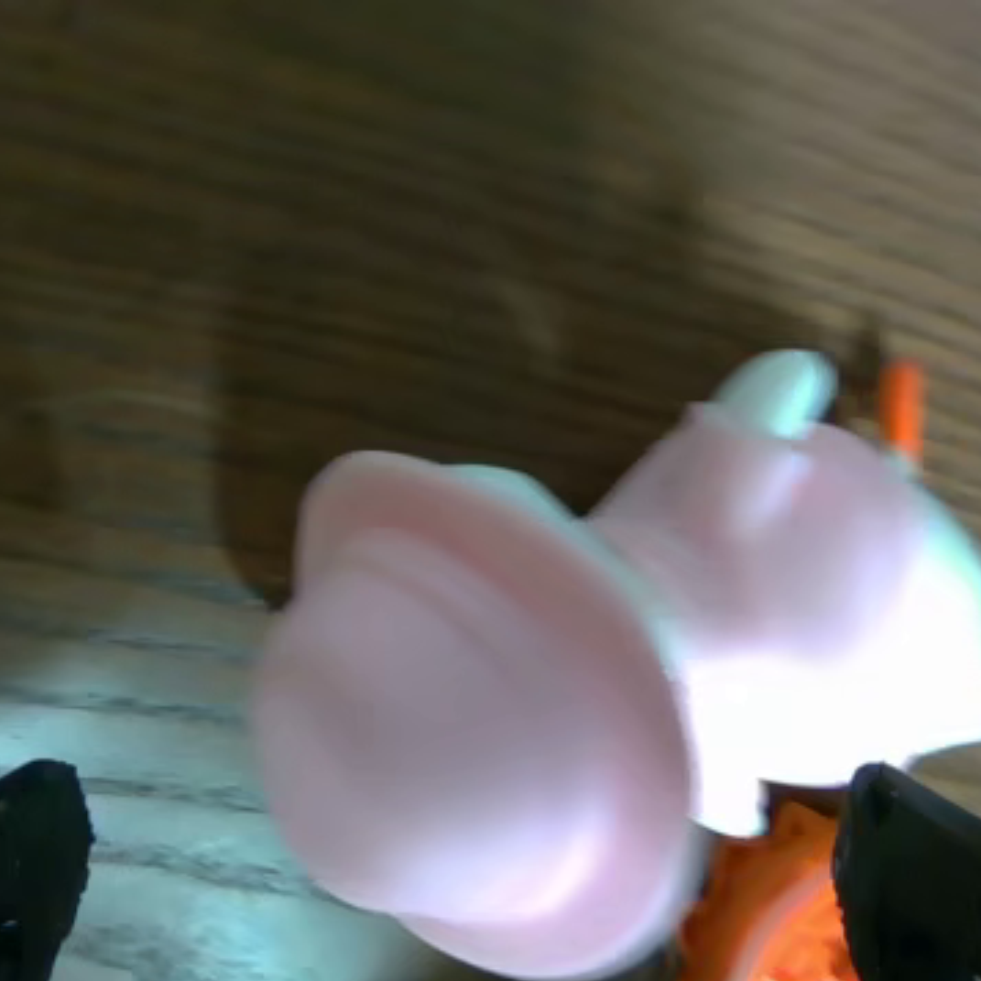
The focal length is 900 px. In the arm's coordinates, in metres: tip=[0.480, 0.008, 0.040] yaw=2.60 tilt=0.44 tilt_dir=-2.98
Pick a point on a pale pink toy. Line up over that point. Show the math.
Pale pink toy: pixel (553, 677)
Going straight down, the gripper lands at: (425, 796)
Error right in the image ≈ 0.012 m
Error up in the image ≈ 0.015 m
Image right, in the arm's axes = (cos(yaw), sin(yaw)) = (cos(2.60), sin(2.60)) = (-0.857, 0.516)
Image up, in the arm's axes = (-sin(yaw), cos(yaw)) = (-0.516, -0.857)
Move = error right * image right + error up * image up = 0.012 * (-0.857, 0.516) + 0.015 * (-0.516, -0.857) = (-0.018, -0.007) m
Target = tip + move = (0.480, 0.008) + (-0.018, -0.007) = (0.462, 0.001) m
Length of the move = sqrt((-0.018)^2 + (-0.007)^2) = 0.019 m
Lined up before the move (within 0.02 m)? 0.019 < 0.02, so yes
